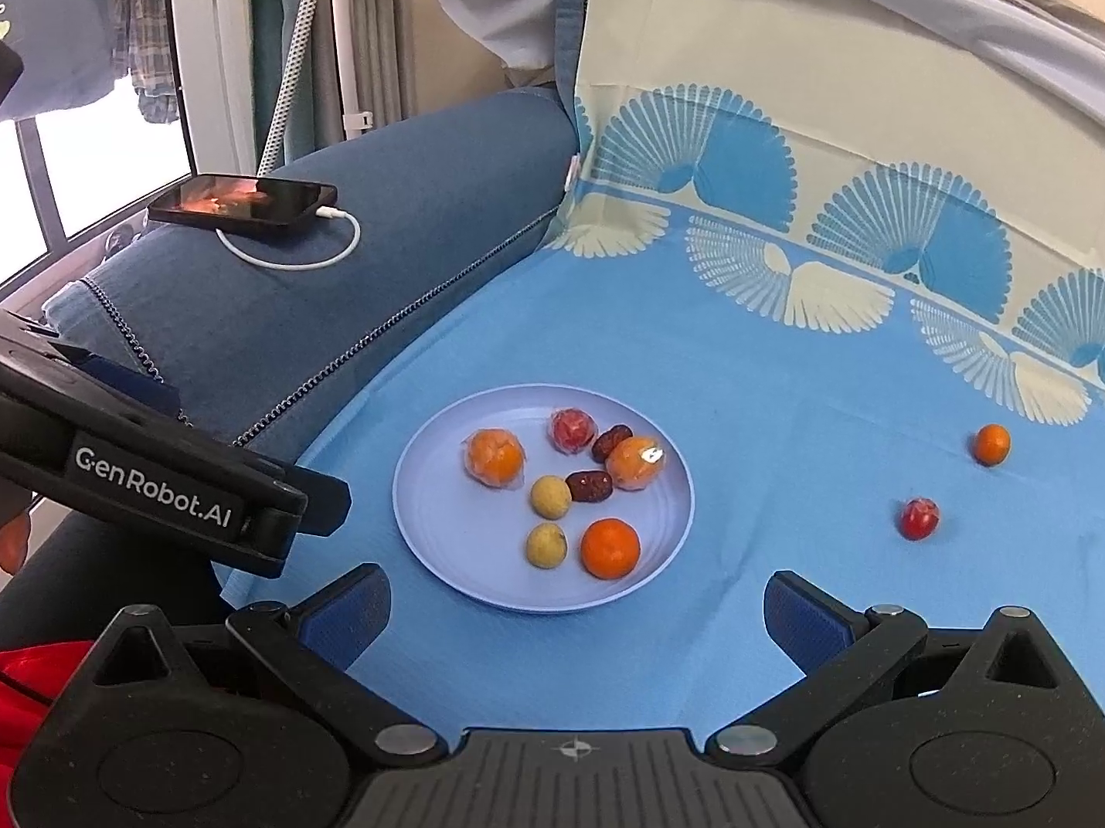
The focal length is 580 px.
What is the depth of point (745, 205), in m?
0.651
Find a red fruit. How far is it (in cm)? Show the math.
Pixel: (572, 429)
Edge pixels: (554, 412), (587, 445)
Span in the image = √((587 - 554)² + (445 - 412)²) = 47 px
Real span ≈ 3.3 cm
Depth = focal length · real span / span in the image = 580 · 3.3 / 47 = 40.7 cm
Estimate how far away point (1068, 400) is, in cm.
50.3
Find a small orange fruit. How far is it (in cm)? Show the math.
Pixel: (610, 548)
Edge pixels: (596, 576), (623, 522)
Span in the image = √((623 - 596)² + (576 - 522)²) = 60 px
Real span ≈ 3.6 cm
Depth = focal length · real span / span in the image = 580 · 3.6 / 60 = 34.8 cm
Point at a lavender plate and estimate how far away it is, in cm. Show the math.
Pixel: (468, 531)
Edge pixels: (393, 498), (693, 498)
Span in the image = 693 - 393 = 300 px
Real span ≈ 19.3 cm
Depth = focal length · real span / span in the image = 580 · 19.3 / 300 = 37.3 cm
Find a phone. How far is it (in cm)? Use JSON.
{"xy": [249, 206], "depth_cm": 35.2}
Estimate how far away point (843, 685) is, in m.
0.067
